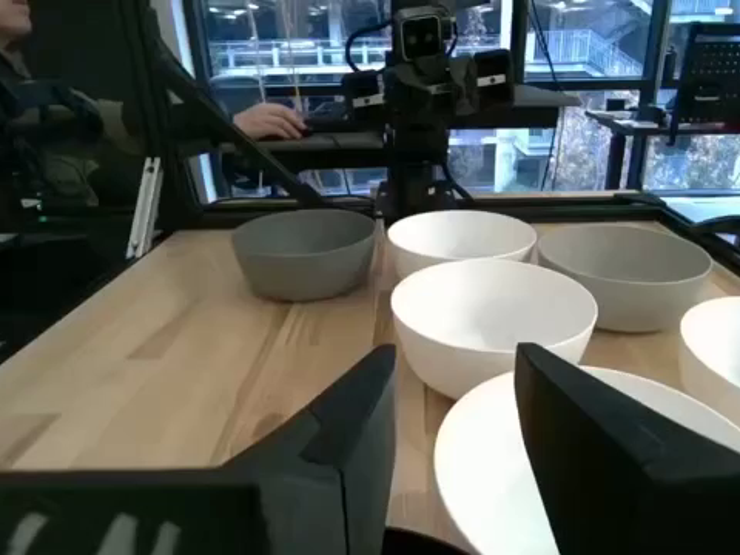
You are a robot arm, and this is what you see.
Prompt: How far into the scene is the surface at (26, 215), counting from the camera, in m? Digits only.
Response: 0.819

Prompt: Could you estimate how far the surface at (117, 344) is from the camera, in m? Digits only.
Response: 0.476

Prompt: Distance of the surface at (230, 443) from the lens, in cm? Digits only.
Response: 34.4

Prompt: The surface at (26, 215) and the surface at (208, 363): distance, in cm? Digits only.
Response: 57.2

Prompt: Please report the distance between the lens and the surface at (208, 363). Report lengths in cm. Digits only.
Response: 44.0

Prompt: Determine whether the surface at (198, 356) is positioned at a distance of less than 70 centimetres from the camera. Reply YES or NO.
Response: YES

